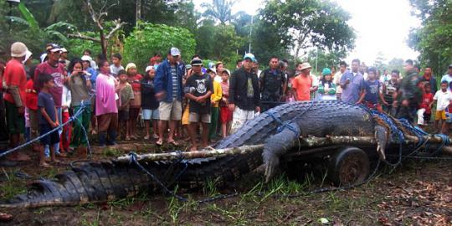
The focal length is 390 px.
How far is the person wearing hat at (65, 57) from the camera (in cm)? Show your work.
Edges: (62, 46), (66, 69)
Real span ≈ 38.6 cm
Span in pixels = sqrt((66 - 62)^2 + (69 - 46)^2) = 23 px
Depth = focal length * real span / span in pixels = 390 * 38.6 / 23 = 654.5 cm
